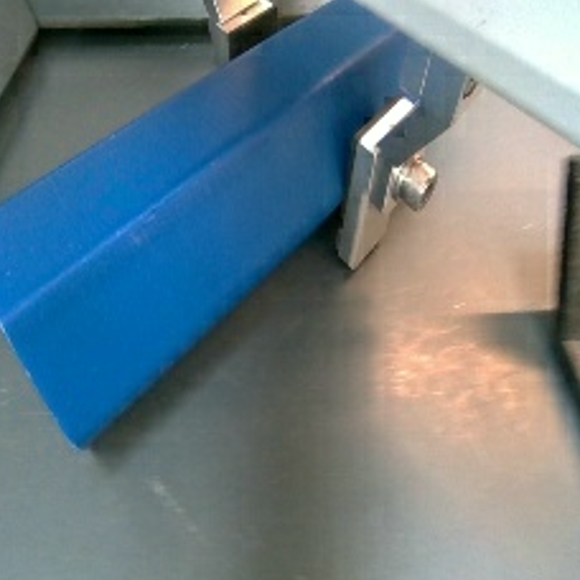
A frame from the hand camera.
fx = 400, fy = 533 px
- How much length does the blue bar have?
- That's around 11.2 cm.
